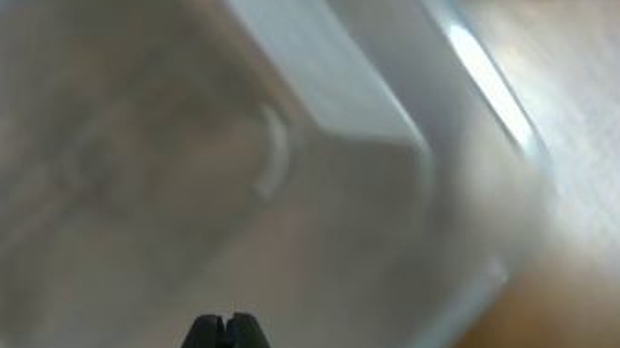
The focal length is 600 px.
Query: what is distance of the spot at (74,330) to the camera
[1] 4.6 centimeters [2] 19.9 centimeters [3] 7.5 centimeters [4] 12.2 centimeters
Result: [2]
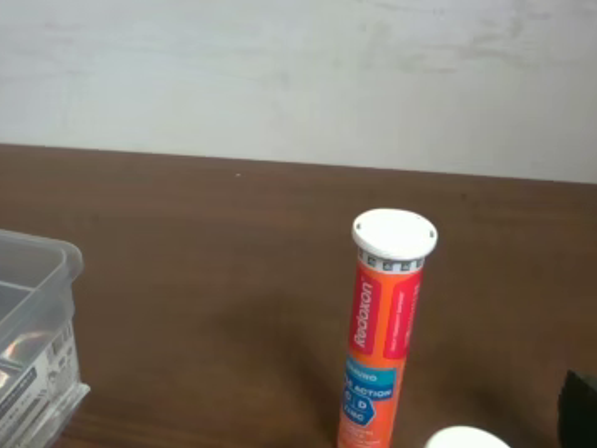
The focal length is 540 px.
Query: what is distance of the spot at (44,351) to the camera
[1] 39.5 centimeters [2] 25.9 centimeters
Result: [2]
